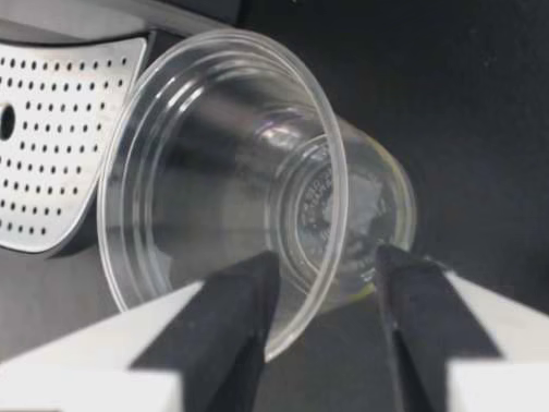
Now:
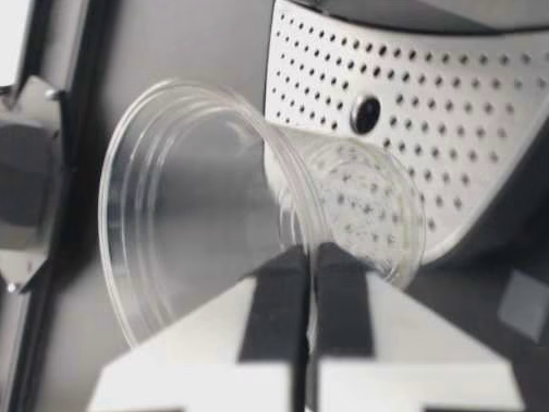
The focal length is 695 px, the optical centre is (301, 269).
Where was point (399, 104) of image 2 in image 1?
[28, 109]
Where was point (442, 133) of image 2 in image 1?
[60, 131]
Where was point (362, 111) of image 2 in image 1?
[3, 118]
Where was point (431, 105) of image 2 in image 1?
[51, 108]
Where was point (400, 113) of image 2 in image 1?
[29, 118]
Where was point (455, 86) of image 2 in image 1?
[65, 90]
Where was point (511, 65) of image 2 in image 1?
[100, 69]
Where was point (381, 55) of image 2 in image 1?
[12, 67]
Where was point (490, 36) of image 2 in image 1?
[85, 46]
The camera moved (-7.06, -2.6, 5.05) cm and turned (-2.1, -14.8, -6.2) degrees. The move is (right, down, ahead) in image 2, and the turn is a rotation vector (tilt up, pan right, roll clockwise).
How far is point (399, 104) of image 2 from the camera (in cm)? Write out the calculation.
Match in image 1: (28, 109)
Lens distortion: small
Without the rotation = (28, 109) rotated by (2.1, 14.8, 6.2) degrees = (237, 75)
Shift in x = 237 - 399 = -162 px
Pixels from centre = 237 - 301 = -64 px
Depth = (focal length * move right - pixels from centre * move ahead) / shift = (695 * (-7.06) - (-64) * 5.05) / (-162) = (-4906.7 - (-323.2)) / (-162) = -4583.5 / (-162) = 28.3 cm
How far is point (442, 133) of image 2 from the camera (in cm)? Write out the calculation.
Match in image 1: (60, 131)
Lens distortion: small
Without the rotation = (60, 131) rotated by (2.1, 14.8, 6.2) degrees = (264, 97)
Shift in x = 264 - 442 = -178 px
Pixels from centre = 264 - 301 = -37 px
Depth = (focal length * move right - pixels from centre * move ahead) / shift = (695 * (-7.06) - (-37) * 5.05) / (-178) = (-4906.7 - (-186.85)) / (-178) = -4719.85 / (-178) = 26.5 cm
